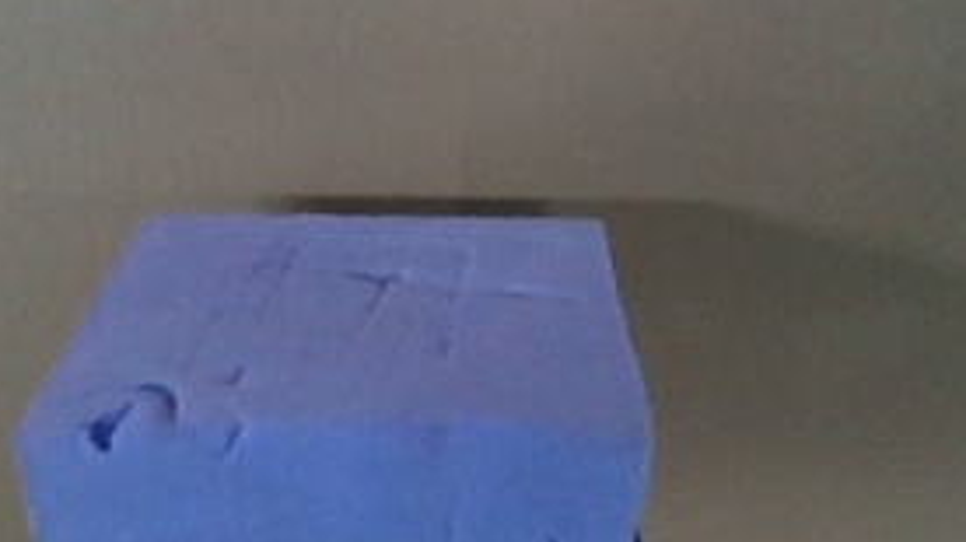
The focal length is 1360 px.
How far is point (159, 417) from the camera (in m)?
0.125
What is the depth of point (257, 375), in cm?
13.2
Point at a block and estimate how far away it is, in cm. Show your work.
Location: (299, 407)
Edges: (37, 402), (646, 414)
Size in the image = sqrt((646 - 37)^2 + (414 - 402)^2) = 609 px
Real size: about 5.8 cm
Distance from the camera = focal length * real size / size in the image = 1360 * 5.8 / 609 = 13.0 cm
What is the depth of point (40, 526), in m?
0.127
